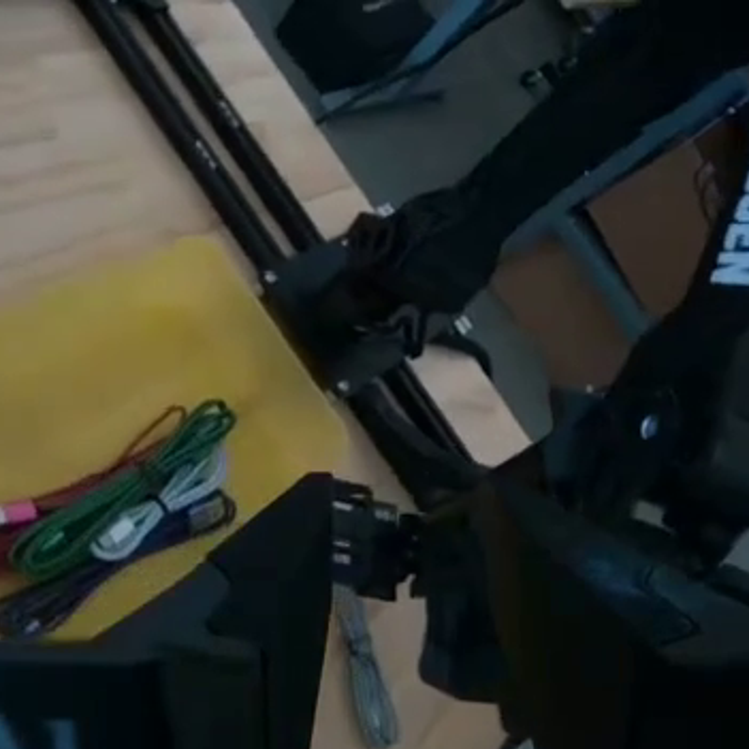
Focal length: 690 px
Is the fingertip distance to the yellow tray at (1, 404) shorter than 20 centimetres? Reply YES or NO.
NO.
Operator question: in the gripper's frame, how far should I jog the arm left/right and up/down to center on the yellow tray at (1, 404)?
Left by 22.5 centimetres; down by 9.6 centimetres.
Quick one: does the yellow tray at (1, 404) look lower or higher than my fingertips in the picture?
Higher.
